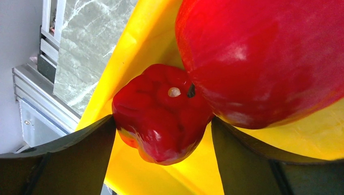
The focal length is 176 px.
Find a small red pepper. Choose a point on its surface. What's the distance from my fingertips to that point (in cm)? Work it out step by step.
Where the fingertips would meet: at (164, 119), depth ≈ 14.9 cm
Small red pepper: at (162, 118), depth ≈ 10.4 cm
Ahead = object depth - fingertip depth = 10.4 - 14.9 = -4.5 cm
Right of the fingertips ≈ 0.1 cm
Down from the fingertips ≈ -0.6 cm
Straight-line distance = √(ahead² + right² + down²) = √((-4.5)² + 0.1² + (-0.6)²) = 4.5 cm
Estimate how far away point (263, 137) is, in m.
0.162
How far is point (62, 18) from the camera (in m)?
0.204
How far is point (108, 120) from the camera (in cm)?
12.7
